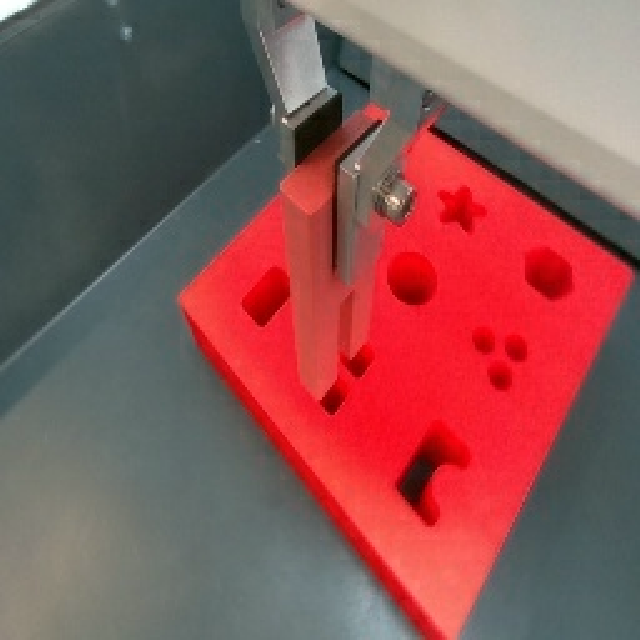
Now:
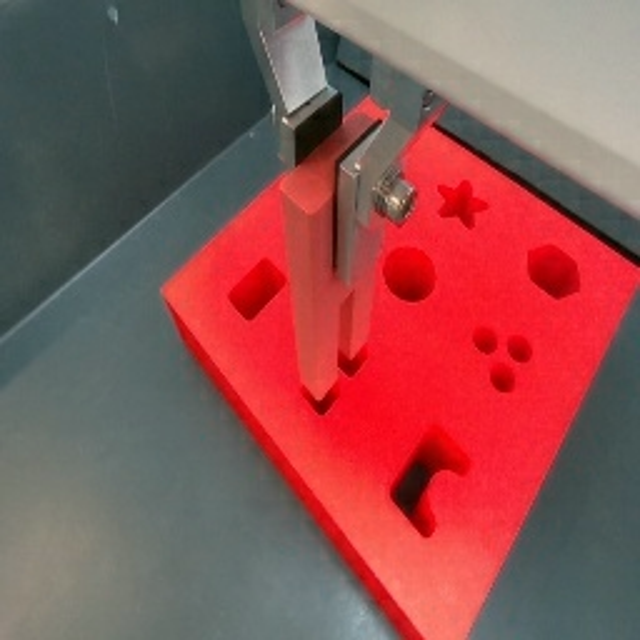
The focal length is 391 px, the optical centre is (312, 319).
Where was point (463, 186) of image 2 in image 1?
[463, 192]
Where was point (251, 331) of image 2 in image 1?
[264, 336]
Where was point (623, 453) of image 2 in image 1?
[615, 444]
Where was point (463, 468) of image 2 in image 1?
[465, 462]
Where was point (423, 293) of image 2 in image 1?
[425, 297]
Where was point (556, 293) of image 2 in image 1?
[551, 295]
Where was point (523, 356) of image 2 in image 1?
[520, 355]
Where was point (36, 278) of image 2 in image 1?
[55, 288]
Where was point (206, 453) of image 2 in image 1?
[222, 452]
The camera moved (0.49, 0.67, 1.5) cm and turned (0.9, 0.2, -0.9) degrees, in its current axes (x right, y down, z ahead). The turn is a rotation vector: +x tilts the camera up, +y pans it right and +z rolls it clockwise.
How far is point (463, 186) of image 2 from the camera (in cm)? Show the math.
In image 1: (463, 192)
Lens distortion: small, but non-square pixels can throw off triangulation
Estimated depth ≈ 29.6 cm
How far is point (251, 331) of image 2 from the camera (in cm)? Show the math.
In image 1: (264, 336)
Lens distortion: small
Corrected for the turn = (264, 336) rotated by (-0.9, -0.2, 0.9) degrees = (262, 341)
Shift in x = 262 − 251 = 11 px
Pixels from centre = 262 − 312 = -50 px
Depth = (focal length × move right − pixels from centre × move ahead) ÷ shift = (391 × 0.49 − (-50) × 1.5) ÷ 11 = (191.59 − (-75)) ÷ 11 = 266.59 ÷ 11 = 24.2 cm
